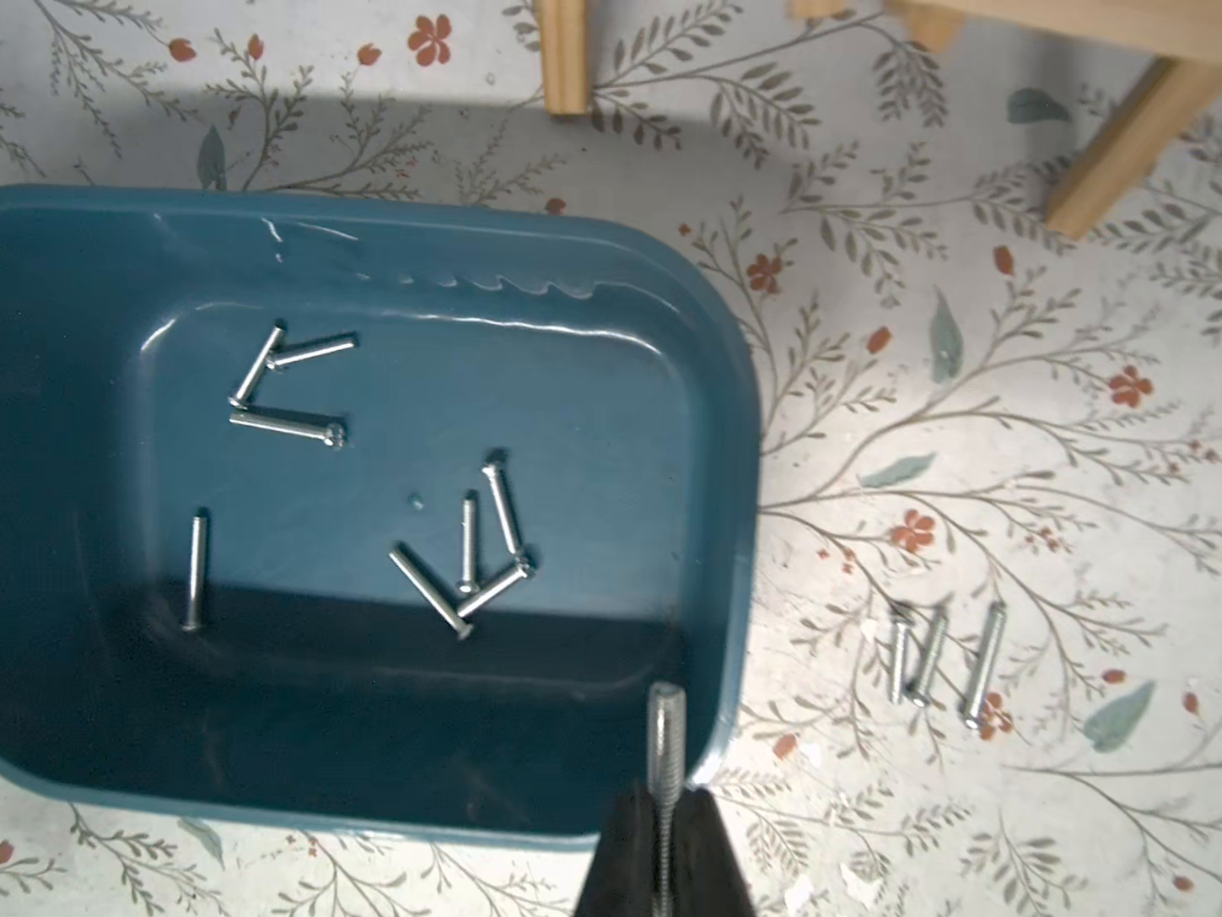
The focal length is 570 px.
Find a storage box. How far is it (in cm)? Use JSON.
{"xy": [322, 693], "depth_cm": 22.6}
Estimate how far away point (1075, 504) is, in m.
0.215
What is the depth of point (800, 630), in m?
0.224
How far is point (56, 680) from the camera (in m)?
0.192
